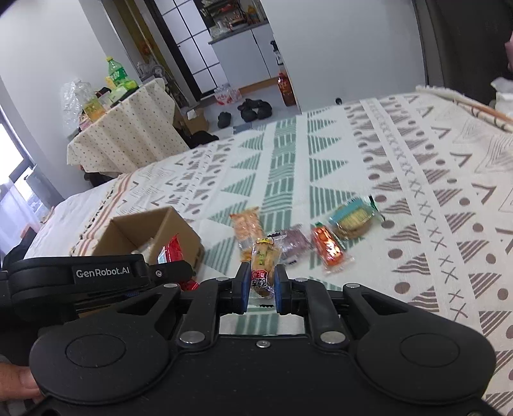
[request] For someone facing the camera, would it be right to tell them the orange-red packet seen at column 329, row 248 is on their right compared to the orange cracker pack seen at column 247, row 224?
[reply] No
[request] Towing the orange-red packet seen at column 329, row 248 and the small yellow snack packet seen at column 264, row 259 away from the lens together, is the small yellow snack packet seen at column 264, row 259 the trailing one?
[reply] Yes
